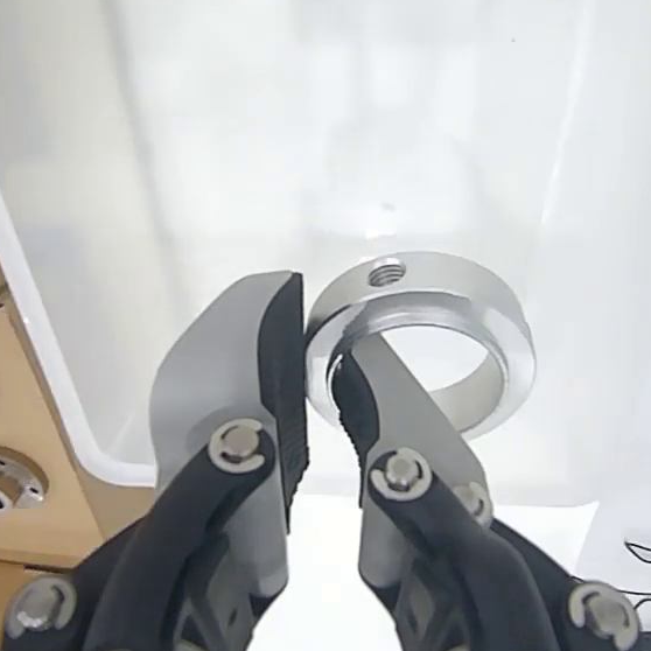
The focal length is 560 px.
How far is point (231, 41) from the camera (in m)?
0.212
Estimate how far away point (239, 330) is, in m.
0.105
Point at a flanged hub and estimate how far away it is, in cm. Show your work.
Location: (4, 482)
Opposite edges: (2, 446), (13, 509)
Size in the image = sqrt((13 - 2)^2 + (509 - 446)^2) = 64 px
True size ≈ 4.2 cm
Distance = focal length * true size / size in the image = 560 * 4.2 / 64 = 36.8 cm
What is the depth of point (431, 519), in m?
0.081
